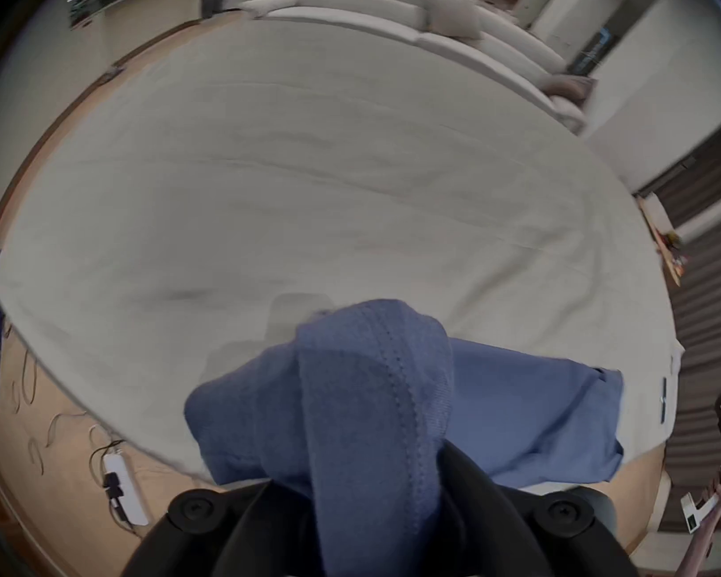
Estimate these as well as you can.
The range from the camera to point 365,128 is 0.34 metres.
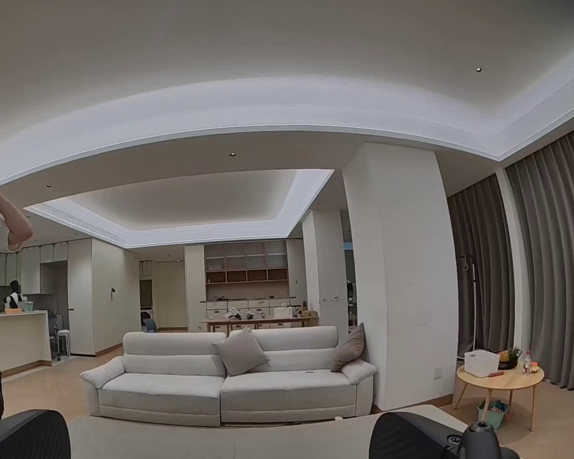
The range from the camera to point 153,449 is 0.74 metres.
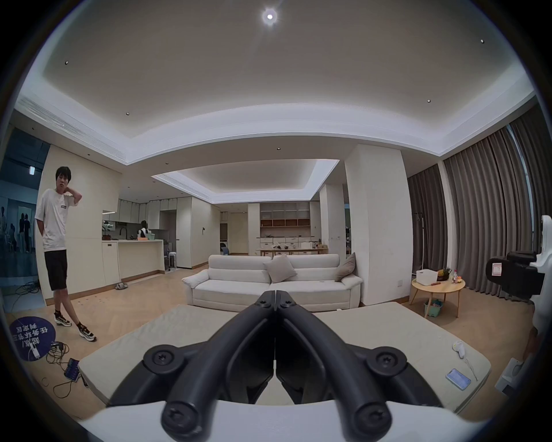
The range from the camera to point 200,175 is 3.90 metres.
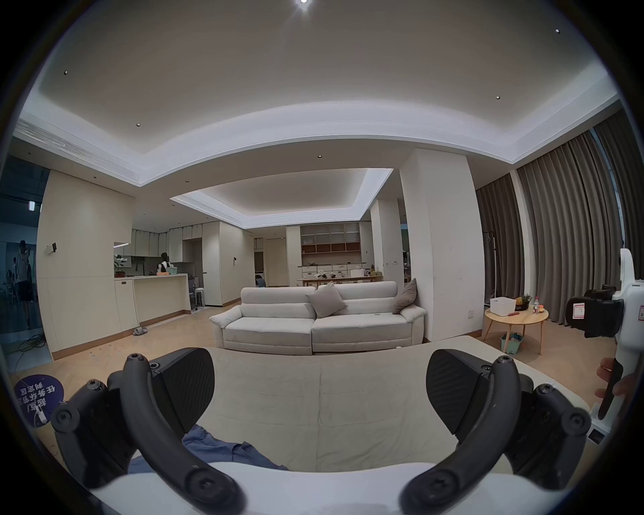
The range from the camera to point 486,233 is 2.84 metres.
